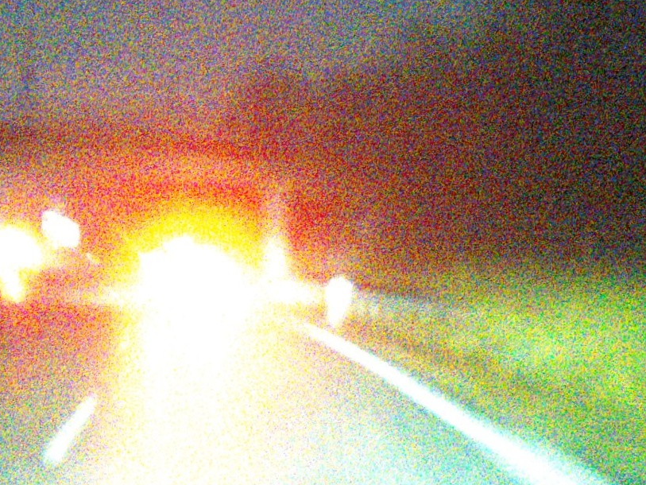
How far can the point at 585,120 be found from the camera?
26.7 meters

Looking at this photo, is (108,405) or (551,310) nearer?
(108,405)

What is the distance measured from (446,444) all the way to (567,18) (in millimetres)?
19347

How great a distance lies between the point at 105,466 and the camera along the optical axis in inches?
381

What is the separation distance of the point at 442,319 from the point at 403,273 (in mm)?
19002

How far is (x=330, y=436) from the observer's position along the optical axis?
454 inches

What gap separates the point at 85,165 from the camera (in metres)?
50.4

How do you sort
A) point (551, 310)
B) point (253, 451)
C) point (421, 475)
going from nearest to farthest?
point (421, 475) < point (253, 451) < point (551, 310)

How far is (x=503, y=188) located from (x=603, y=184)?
27.1 ft

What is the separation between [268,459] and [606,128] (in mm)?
17988

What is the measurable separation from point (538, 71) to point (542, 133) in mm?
1514

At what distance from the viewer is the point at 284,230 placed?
59880mm

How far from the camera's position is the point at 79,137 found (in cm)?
4888

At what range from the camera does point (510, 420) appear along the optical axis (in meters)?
12.5

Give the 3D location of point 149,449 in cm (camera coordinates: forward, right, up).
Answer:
(1032, -140, -160)

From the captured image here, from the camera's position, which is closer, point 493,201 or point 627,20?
point 627,20

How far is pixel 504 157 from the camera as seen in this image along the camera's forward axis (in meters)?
35.7

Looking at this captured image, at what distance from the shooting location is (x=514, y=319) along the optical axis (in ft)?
80.4

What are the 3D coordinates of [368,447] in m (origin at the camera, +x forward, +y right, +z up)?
(10.68, 0.38, -1.62)

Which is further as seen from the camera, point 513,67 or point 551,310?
point 513,67

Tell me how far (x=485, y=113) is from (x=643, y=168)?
11.1 m

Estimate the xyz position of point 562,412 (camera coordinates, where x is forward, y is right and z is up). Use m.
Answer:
(13.98, 2.58, -1.75)

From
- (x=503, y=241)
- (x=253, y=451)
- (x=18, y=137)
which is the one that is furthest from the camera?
(x=18, y=137)
